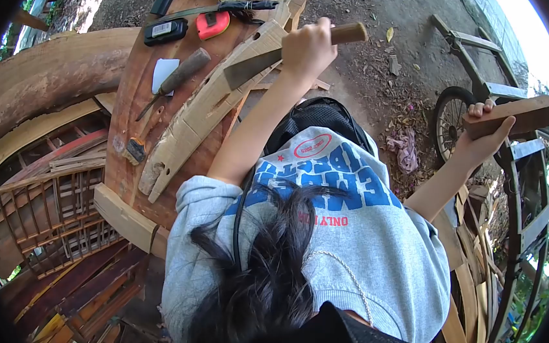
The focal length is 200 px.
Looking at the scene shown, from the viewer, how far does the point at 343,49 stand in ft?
3.479

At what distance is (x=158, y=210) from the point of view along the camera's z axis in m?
0.468

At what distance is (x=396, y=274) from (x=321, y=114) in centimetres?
30.4

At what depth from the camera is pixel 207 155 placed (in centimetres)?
40.7

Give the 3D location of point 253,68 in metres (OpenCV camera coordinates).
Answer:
(-0.037, -0.176, 0.307)

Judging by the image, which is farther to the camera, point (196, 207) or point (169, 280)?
point (196, 207)

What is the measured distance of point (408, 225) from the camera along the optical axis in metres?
0.189

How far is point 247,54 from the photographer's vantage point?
12.43 inches

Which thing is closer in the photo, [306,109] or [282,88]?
[282,88]

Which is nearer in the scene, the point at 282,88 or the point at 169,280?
the point at 169,280

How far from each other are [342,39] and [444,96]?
4.202ft

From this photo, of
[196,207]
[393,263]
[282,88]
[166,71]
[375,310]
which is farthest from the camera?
[166,71]

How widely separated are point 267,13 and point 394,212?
15.87 inches

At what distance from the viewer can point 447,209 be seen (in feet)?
3.730

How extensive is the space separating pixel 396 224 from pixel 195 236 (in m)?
0.213

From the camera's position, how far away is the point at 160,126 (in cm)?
38.5

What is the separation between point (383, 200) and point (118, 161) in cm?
59.6

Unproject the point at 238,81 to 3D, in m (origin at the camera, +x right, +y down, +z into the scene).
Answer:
(-0.064, -0.160, 0.326)

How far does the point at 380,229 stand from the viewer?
0.625ft

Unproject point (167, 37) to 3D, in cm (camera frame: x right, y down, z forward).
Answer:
(-22.4, -28.0, 29.6)

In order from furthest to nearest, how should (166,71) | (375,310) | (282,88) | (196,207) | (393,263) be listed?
(166,71) > (282,88) > (196,207) > (393,263) > (375,310)

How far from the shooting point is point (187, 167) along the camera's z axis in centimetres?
42.0

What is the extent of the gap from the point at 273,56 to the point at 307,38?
8.2cm
